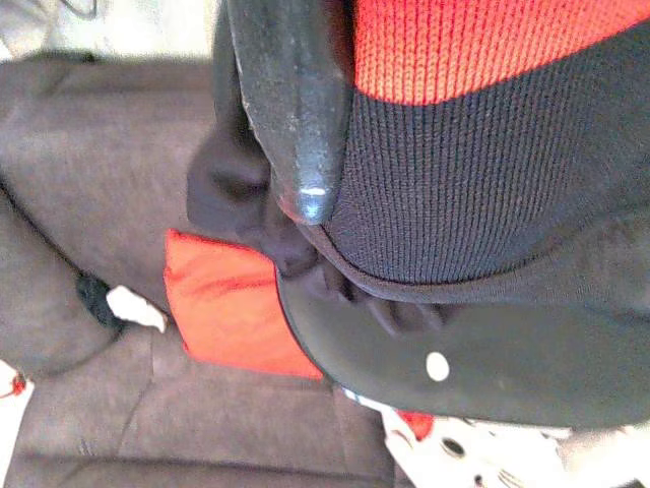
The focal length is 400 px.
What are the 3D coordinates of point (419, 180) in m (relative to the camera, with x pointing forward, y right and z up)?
(0.072, 0.017, 0.012)

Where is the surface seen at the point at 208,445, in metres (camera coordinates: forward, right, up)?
(0.898, -0.265, -0.443)

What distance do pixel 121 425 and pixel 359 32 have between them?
1066mm

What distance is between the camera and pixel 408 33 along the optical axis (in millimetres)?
58

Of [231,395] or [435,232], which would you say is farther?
[231,395]

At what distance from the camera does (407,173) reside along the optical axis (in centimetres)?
7.1

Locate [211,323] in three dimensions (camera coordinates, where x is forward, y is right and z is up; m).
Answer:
(0.752, -0.214, -0.140)

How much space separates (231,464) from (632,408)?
2.662 feet

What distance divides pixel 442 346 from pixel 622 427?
175 mm

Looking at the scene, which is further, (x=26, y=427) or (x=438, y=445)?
(x=26, y=427)

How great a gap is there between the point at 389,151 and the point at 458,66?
0.016 metres

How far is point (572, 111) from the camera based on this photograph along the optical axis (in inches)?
2.66

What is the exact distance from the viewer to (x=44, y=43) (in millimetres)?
880

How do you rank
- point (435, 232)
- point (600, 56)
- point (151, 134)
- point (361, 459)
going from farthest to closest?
point (361, 459) → point (151, 134) → point (435, 232) → point (600, 56)

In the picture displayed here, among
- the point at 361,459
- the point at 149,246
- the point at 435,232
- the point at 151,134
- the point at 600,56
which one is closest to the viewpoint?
the point at 600,56

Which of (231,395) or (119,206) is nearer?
(119,206)

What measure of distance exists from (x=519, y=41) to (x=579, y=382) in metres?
0.367

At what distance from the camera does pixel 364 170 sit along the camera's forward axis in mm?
71

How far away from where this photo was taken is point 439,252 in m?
0.093

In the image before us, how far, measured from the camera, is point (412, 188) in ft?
0.240

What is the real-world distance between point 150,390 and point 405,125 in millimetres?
1013

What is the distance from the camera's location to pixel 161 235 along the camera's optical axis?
2.284ft

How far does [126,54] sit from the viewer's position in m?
0.890
